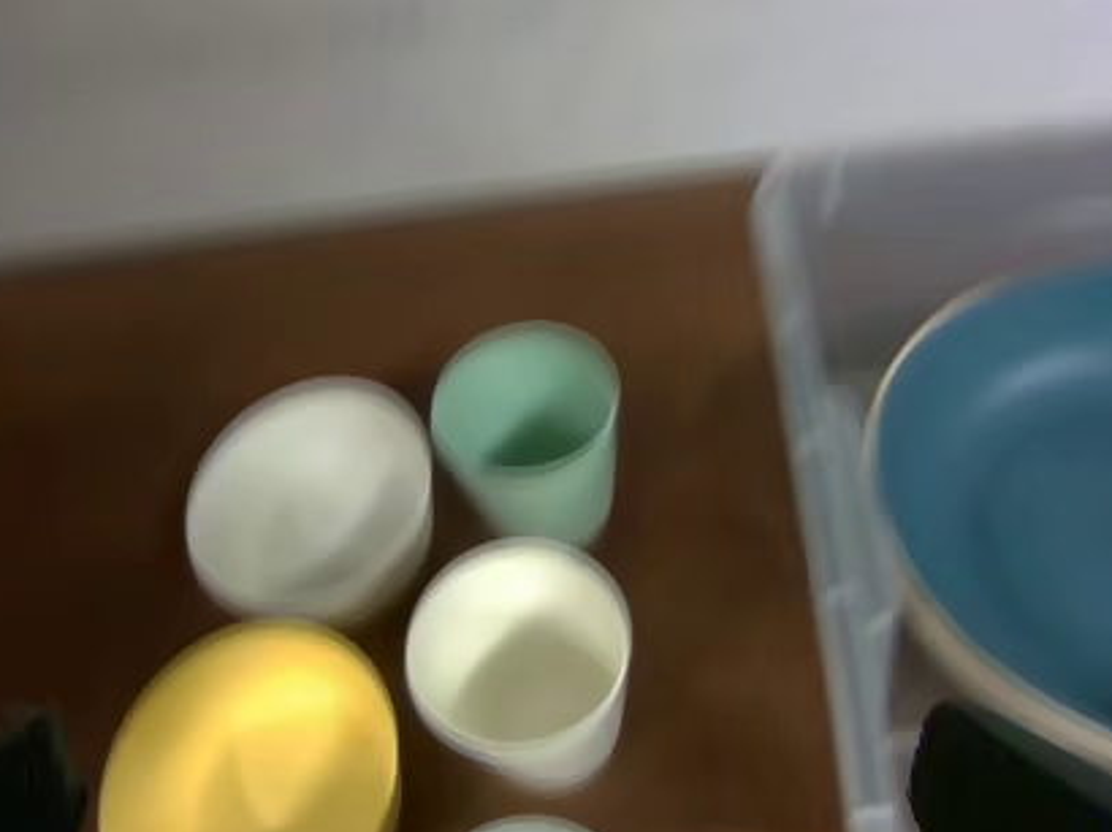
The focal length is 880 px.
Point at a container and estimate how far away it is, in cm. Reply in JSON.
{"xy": [890, 226], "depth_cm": 48.8}
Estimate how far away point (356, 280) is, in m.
0.58
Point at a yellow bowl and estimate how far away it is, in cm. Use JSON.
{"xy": [250, 773], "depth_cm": 37.9}
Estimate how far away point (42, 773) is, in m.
0.09
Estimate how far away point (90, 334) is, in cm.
60.4
